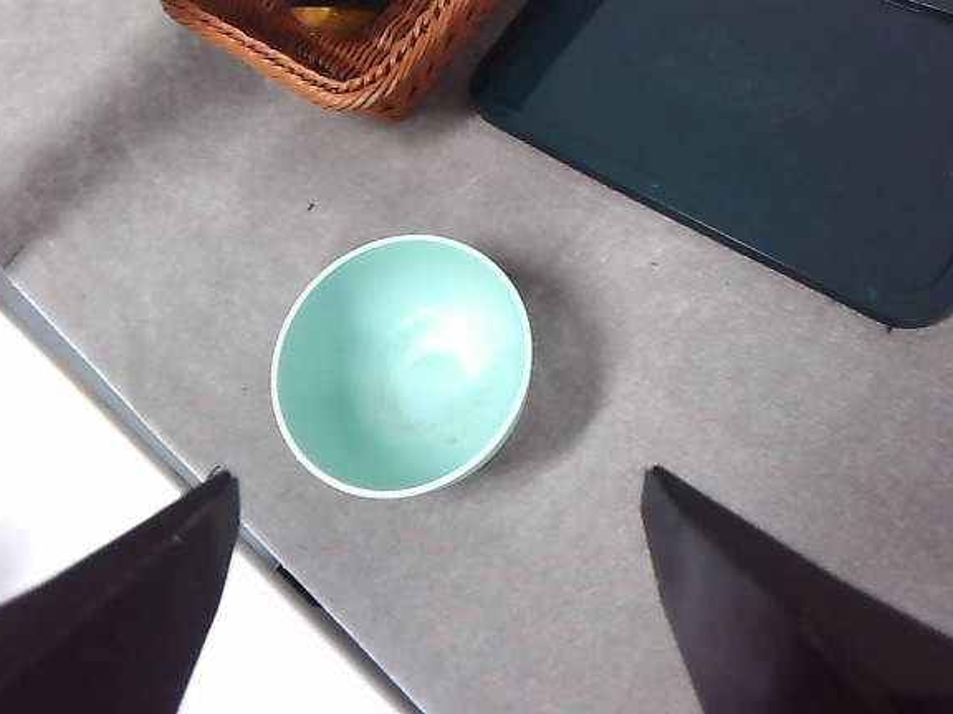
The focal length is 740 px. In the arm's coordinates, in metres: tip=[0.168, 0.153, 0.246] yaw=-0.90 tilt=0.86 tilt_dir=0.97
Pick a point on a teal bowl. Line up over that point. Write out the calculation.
Teal bowl: at (402, 357)
Going straight down, the gripper lands at: (610, 602)
Error right in the picture ≈ -0.093 m
Error up in the picture ≈ 0.117 m
Picture right, in the arm's axes = (cos(yaw), sin(yaw)) = (cos(-0.90), sin(-0.90)) = (0.622, -0.783)
Picture up, in the arm's axes = (-sin(yaw), cos(yaw)) = (0.783, 0.622)
Move = error right · picture right + error up · picture up = -0.093 · (0.622, -0.783) + 0.117 · (0.783, 0.622) = (0.034, 0.146) m
Target = tip + move = (0.168, 0.153) + (0.034, 0.146) = (0.202, 0.299) m
Distance to move = √(0.034² + 0.146²) = 0.150 m
Lined up to begin with (within 0.02 m)? 0.150 ≥ 0.02, so no
